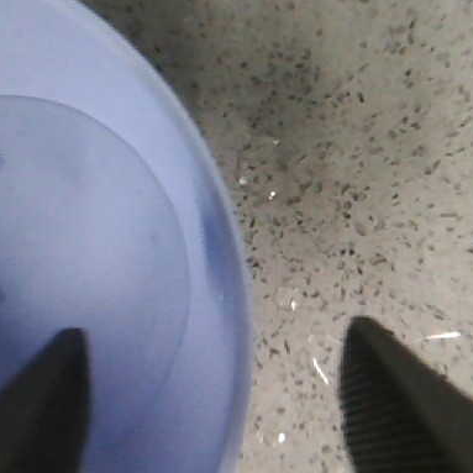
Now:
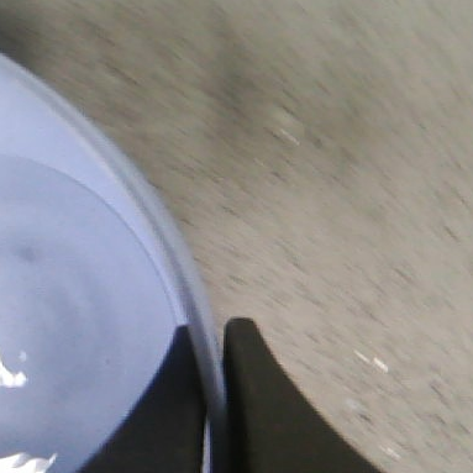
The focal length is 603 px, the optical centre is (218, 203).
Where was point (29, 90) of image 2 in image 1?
moved
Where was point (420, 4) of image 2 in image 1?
out of view
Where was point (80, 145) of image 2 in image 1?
moved
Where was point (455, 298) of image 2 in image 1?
[371, 94]
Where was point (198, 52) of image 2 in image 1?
out of view
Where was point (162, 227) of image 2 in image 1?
moved
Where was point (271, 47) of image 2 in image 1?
out of view
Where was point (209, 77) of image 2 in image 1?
out of view
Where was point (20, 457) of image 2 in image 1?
out of view
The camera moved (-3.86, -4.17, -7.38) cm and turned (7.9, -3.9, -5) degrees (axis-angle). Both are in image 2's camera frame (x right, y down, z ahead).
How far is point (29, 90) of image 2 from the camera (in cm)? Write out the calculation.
Same point in image 1: it moved, so can't triangulate
Depth by eye ≈ 12.3 cm
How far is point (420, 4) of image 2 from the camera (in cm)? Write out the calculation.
Same point in image 1: out of view, so can't triangulate
Depth by eye ≈ 26.8 cm
